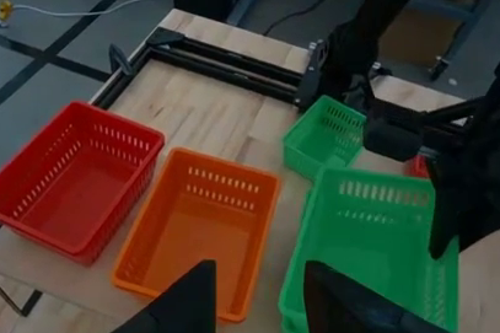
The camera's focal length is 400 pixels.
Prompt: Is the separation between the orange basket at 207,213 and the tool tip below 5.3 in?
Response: no

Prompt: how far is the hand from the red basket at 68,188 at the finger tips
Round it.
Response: around 14 in

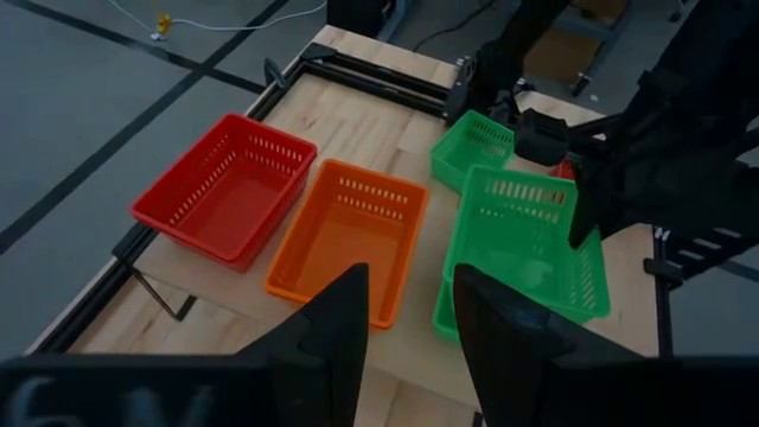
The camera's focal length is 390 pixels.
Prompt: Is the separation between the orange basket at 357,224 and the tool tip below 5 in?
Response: no

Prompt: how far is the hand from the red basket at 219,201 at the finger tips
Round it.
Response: around 14 in

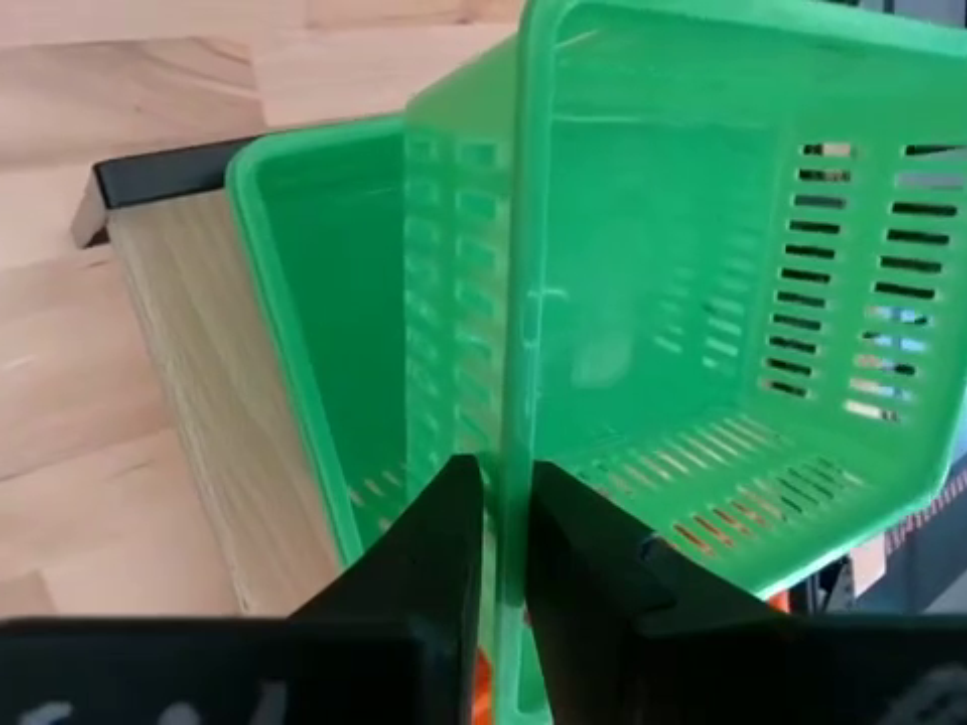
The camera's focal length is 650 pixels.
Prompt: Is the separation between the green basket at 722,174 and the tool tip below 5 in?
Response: no

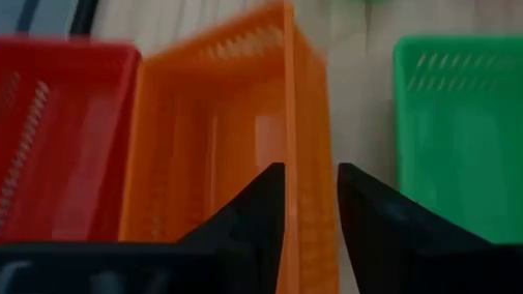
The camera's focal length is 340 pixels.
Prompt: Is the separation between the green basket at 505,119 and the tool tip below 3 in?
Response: no

